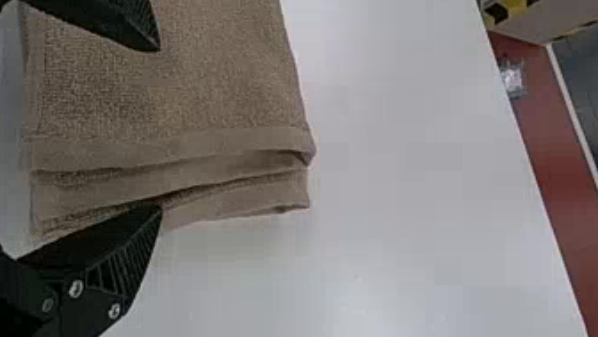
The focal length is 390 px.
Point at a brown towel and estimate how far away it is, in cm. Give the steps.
Position in the image: (169, 127)
Endpoints: (27, 80), (292, 58)
Size in the image = √((292 - 27)² + (80 - 58)²) = 266 px
Actual size ≈ 16.5 cm
Distance = focal length × actual size / size in the image = 390 × 16.5 / 266 = 24.2 cm
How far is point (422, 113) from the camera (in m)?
0.39
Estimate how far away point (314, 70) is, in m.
0.33
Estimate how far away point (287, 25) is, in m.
0.33
